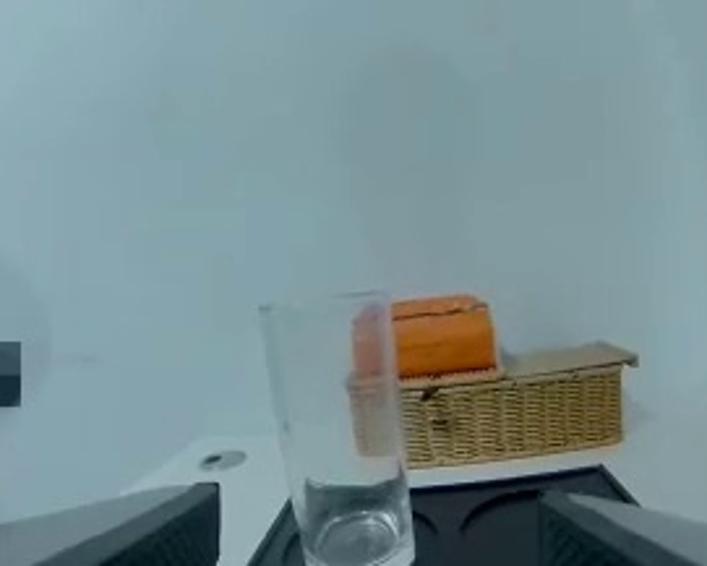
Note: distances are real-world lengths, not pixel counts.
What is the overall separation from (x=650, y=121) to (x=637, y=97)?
0.04 meters

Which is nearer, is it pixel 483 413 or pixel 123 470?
pixel 483 413

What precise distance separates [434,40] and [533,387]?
1.579ft

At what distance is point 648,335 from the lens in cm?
45.3

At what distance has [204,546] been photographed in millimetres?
77

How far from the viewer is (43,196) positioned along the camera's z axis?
63.7cm

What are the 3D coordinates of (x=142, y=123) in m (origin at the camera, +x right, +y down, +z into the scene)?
(-0.354, -0.266, 0.594)

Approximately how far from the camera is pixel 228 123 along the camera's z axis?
563mm

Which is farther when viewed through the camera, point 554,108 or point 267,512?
point 554,108

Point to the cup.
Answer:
(348,447)

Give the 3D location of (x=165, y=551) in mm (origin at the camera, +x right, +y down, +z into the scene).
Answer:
(-36, 51, 63)

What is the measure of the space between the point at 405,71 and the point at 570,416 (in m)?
0.49

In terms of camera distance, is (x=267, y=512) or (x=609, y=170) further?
(x=609, y=170)

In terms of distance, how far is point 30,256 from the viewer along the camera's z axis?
643 mm

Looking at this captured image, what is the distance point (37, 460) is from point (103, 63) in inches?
30.90

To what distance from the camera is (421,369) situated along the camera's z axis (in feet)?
1.37

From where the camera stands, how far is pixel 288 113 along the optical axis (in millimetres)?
546

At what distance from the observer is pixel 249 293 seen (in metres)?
0.56
